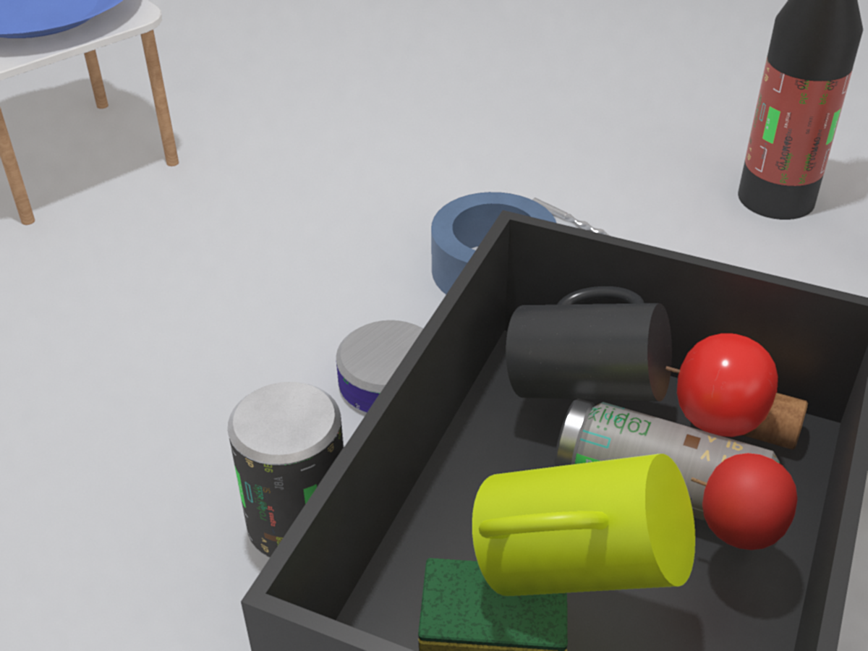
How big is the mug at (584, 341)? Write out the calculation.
Actual size ≈ 12.2 cm
Opposite edges: (507, 340), (671, 344)
Apparent size = √((671 − 507)² + (344 − 340)²) = 164 px
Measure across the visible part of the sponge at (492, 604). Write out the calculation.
Actual size ≈ 9.1 cm
Opposite edges: (421, 604), (566, 604)
Apparent size = 566 − 421 = 145 px
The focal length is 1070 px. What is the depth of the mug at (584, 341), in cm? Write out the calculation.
Distance = focal length × actual size / apparent size = 1070 × 12.2 / 164 = 79.6 cm
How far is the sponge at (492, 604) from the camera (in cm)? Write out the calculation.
Distance = focal length × actual size / apparent size = 1070 × 9.1 / 145 = 67.2 cm
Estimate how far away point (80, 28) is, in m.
1.00
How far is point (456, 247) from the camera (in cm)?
93.6
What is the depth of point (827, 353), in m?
0.80
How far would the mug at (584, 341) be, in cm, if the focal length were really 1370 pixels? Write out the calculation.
Distance = focal length × actual size / apparent size = 1370 × 12.2 / 164 = 101.9 cm
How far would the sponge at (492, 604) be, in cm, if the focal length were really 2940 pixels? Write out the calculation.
Distance = focal length × actual size / apparent size = 2940 × 9.1 / 145 = 184.5 cm
